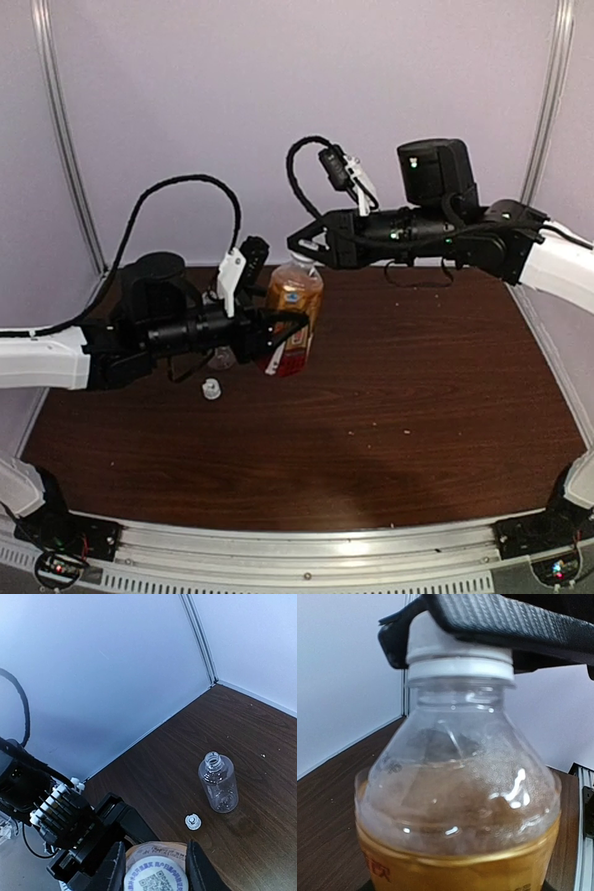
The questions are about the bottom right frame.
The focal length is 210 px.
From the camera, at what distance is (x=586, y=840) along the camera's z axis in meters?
0.38

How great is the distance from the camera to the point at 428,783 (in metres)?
0.06

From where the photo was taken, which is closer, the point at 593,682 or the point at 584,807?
the point at 584,807

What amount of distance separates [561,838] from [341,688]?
0.72 meters

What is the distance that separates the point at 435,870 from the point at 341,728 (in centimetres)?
66.0

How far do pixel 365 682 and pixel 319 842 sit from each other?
504 mm

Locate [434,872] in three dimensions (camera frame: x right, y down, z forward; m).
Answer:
(-0.003, 0.033, 0.046)

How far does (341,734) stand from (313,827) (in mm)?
329

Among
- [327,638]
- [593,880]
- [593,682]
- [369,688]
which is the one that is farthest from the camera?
[369,688]

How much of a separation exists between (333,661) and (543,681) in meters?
0.62

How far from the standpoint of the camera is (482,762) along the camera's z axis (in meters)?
0.06

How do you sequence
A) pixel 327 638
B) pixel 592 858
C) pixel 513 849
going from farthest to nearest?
pixel 327 638 → pixel 592 858 → pixel 513 849

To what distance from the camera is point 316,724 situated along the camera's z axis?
0.52 meters

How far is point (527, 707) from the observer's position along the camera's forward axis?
63.9 centimetres

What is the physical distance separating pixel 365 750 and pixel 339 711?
0.478ft

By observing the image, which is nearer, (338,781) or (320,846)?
(320,846)

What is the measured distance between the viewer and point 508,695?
65.1cm

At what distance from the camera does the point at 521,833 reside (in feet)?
0.16

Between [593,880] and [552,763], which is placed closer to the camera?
[593,880]

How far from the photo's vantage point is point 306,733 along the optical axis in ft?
1.62

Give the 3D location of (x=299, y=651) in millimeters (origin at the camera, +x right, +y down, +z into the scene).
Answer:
(-367, -230, 403)

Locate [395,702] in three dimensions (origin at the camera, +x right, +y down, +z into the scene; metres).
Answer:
(-0.206, -0.163, 0.824)

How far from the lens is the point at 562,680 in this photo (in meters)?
0.55
